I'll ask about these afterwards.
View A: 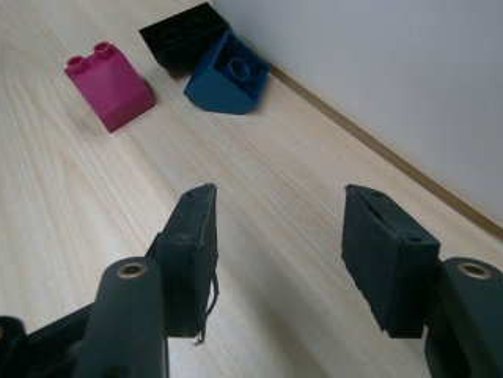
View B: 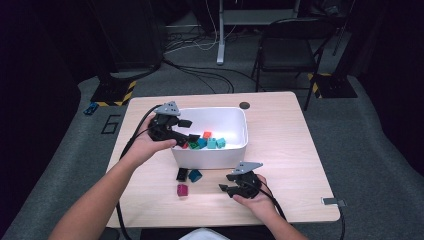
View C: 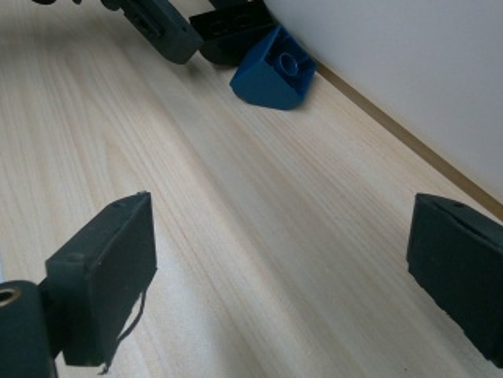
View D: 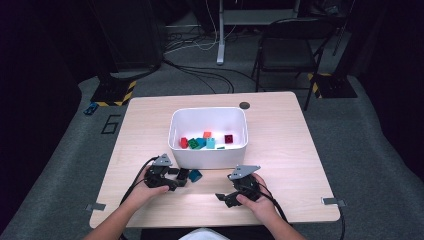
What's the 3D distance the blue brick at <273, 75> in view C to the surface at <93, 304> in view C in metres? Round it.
0.14 meters
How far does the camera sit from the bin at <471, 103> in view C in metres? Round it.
0.12 meters
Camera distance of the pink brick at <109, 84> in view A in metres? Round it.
0.19 meters
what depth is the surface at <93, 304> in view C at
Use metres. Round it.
0.07 meters
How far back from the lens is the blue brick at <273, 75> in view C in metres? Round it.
0.17 meters
